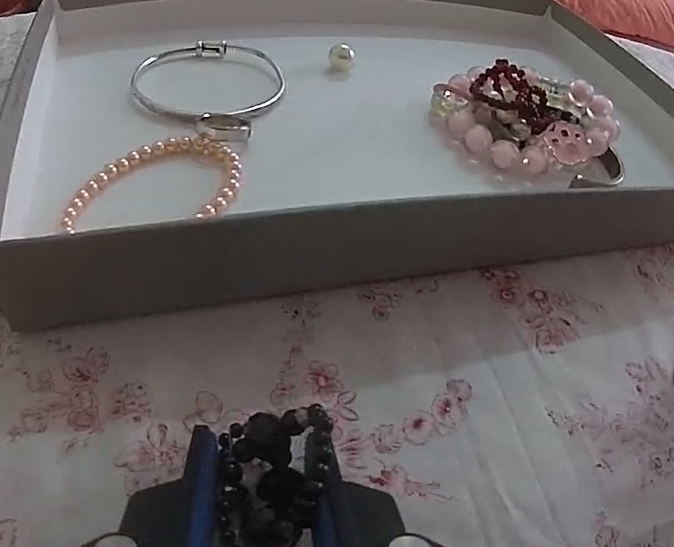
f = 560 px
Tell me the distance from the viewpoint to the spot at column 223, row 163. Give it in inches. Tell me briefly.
It's roughly 8 inches from the lens.
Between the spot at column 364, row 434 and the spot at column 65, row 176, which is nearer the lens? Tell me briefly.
The spot at column 364, row 434 is nearer the lens.
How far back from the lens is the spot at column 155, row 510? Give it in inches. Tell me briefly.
3 inches, roughly.
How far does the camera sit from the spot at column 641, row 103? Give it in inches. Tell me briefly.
I'd say 11 inches.
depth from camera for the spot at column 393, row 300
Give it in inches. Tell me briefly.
Close to 6 inches.
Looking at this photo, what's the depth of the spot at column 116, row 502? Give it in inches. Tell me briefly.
The camera is 4 inches from the spot at column 116, row 502.
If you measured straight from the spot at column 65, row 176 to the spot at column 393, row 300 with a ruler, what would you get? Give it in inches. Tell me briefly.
My estimate is 5 inches.
